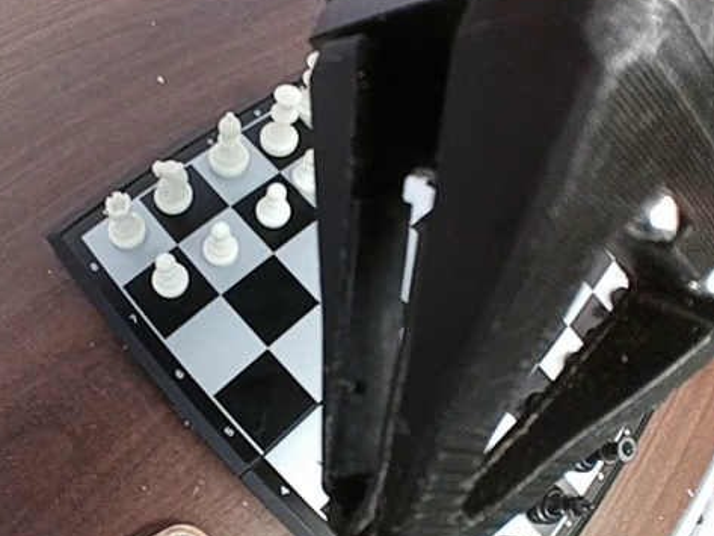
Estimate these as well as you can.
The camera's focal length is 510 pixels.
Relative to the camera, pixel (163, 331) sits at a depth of 8.1 in.
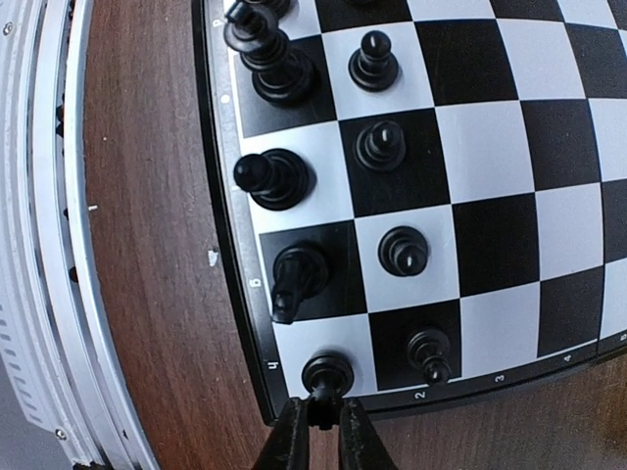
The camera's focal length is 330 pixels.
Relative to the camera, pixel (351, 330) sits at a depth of 4.3 in.
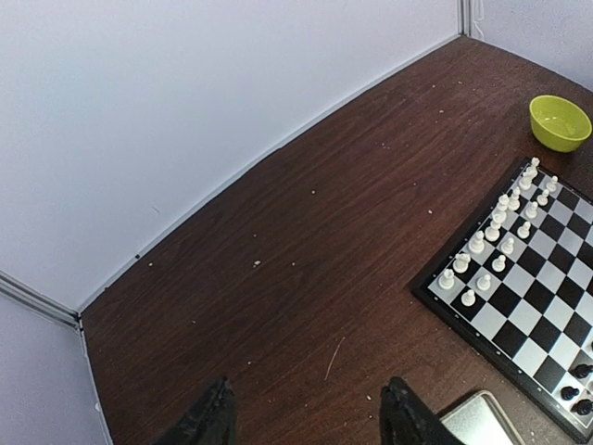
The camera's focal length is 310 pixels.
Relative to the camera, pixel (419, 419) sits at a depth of 2.6 in.
